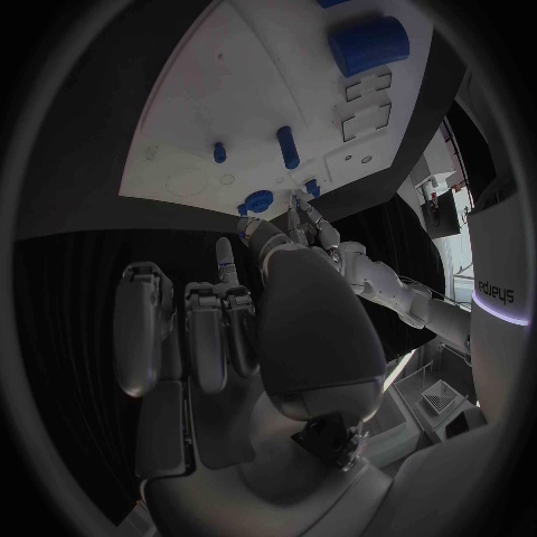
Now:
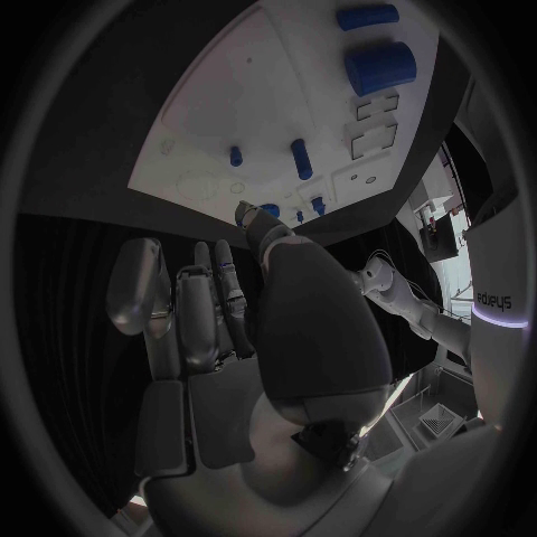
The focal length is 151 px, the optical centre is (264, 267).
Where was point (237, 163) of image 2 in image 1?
[221, 160]
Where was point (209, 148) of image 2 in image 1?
[193, 147]
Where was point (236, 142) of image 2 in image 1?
[220, 138]
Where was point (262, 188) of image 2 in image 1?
[252, 176]
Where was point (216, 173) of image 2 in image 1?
[204, 169]
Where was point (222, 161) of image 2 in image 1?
[207, 158]
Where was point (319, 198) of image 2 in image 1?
[313, 181]
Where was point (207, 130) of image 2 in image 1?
[188, 131]
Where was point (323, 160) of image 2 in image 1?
[314, 143]
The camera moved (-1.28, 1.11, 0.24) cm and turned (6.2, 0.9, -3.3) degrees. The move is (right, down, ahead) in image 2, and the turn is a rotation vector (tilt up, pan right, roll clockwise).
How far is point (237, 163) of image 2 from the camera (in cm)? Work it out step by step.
Same point in image 1: (221, 160)
Lens distortion: too large to triangulate
Estimated depth ≈ 14.2 cm
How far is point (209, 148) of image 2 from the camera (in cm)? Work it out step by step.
Same point in image 1: (193, 147)
Lens distortion: too large to triangulate
Estimated depth ≈ 13.2 cm
